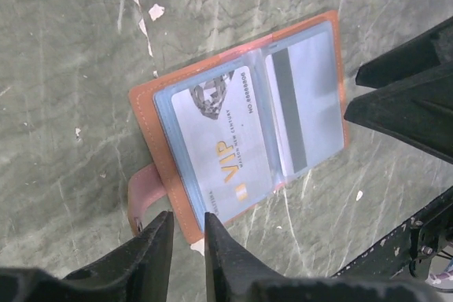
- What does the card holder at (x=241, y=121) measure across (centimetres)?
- 10.0 centimetres
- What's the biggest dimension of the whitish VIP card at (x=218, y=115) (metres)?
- 0.088 metres
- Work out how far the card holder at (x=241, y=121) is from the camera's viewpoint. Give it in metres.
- 0.192 metres
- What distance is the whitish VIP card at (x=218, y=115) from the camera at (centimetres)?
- 18.4 centimetres
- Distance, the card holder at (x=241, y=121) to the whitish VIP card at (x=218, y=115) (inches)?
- 0.7 inches
